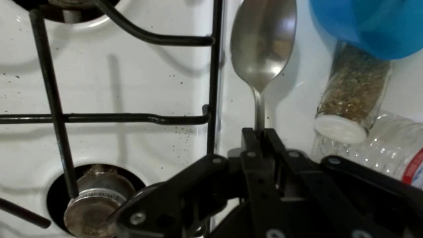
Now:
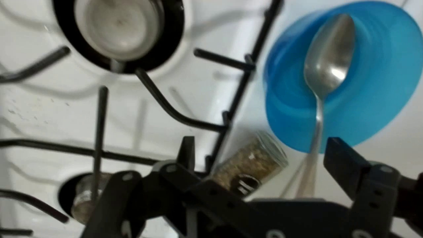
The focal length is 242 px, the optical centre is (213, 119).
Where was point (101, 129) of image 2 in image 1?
[49, 74]
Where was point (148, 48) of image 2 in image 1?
out of view
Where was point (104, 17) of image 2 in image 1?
out of view
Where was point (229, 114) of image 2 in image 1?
[213, 38]
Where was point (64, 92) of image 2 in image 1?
[16, 62]
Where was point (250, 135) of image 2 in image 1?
hidden
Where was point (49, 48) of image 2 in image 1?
out of view
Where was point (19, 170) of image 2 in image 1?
out of view
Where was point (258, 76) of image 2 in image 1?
out of view
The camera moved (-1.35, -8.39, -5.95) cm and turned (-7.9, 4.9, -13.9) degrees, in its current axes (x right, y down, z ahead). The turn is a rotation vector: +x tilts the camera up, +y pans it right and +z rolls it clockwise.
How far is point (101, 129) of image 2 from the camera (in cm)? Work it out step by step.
In image 1: (49, 74)
Lens distortion: small
Corrected for the turn = (49, 74) rotated by (7.9, -4.9, 13.9) degrees = (30, -12)
Disparity in y = -12 - 129 = -141 px
Pixels from centre = -12 - 119 = -131 px
Depth = (focal length * move down - pixels from centre * move ahead) / disparity = (242 * (-8.39) - (-131) * (-5.95)) / (-141) = (-2030.38 - 779.45) / (-141) = -2809.83 / (-141) = 19.9 cm
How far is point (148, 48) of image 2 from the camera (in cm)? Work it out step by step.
In image 1: out of view, so can't triangulate
Depth by eye: about 20.2 cm
